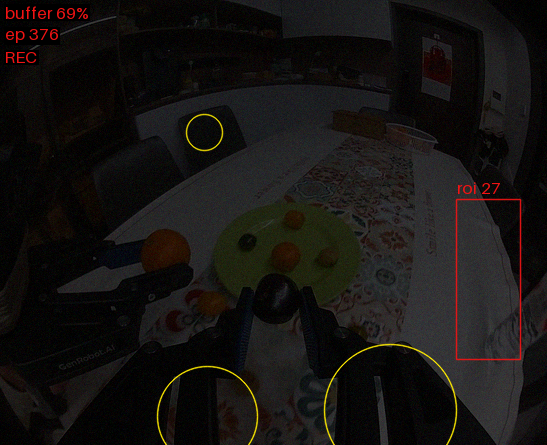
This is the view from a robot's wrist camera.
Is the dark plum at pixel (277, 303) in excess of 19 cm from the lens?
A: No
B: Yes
A
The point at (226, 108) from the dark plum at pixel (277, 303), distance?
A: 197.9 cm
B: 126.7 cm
B
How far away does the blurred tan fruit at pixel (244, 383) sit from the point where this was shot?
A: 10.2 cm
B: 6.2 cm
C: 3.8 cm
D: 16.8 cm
D
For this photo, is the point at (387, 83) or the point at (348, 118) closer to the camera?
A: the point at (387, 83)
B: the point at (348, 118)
B
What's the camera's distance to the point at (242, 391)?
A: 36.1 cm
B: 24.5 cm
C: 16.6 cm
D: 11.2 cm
C
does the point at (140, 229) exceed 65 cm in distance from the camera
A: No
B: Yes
A
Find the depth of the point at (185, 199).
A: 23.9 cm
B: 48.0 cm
B
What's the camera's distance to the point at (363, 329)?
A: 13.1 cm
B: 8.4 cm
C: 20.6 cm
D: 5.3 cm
C
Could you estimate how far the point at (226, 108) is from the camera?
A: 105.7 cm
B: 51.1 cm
A
